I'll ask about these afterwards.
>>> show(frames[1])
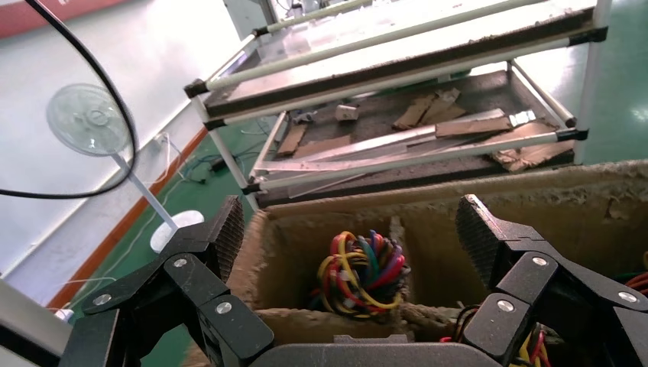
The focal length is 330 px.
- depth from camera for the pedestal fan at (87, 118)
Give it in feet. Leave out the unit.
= 5.0
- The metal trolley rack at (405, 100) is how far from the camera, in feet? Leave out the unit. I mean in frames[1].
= 5.1
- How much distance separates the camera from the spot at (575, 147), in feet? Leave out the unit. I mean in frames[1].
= 3.2
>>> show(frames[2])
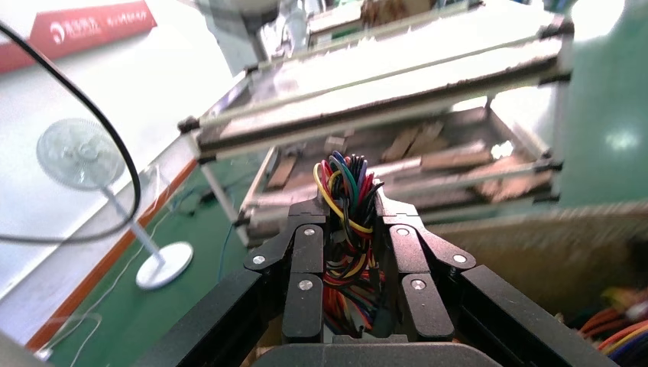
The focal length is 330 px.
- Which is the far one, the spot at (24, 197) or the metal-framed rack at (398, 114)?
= spot at (24, 197)
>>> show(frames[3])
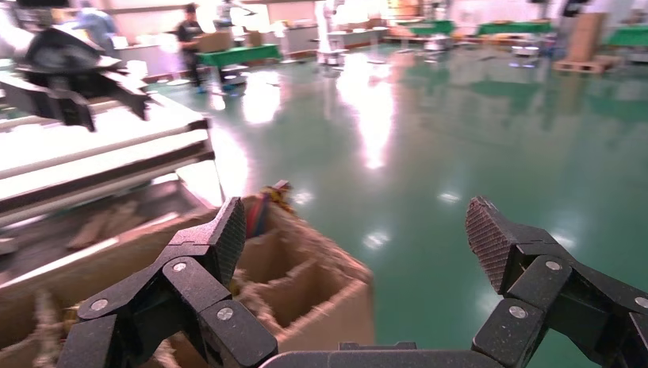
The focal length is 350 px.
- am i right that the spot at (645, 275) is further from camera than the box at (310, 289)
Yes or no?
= Yes.
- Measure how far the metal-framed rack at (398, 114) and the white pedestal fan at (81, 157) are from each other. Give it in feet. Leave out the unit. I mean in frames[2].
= 4.8
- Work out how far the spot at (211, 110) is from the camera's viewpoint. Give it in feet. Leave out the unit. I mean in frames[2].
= 3.9
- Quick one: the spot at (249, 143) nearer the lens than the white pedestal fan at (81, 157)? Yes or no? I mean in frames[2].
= Yes.
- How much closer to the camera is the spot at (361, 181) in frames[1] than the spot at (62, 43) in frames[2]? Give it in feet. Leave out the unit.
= 2.6
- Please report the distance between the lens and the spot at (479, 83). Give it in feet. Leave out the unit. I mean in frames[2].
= 2.9
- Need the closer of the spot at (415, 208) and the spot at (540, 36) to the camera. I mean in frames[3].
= spot at (415, 208)
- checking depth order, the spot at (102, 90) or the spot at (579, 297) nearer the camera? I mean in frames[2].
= spot at (579, 297)
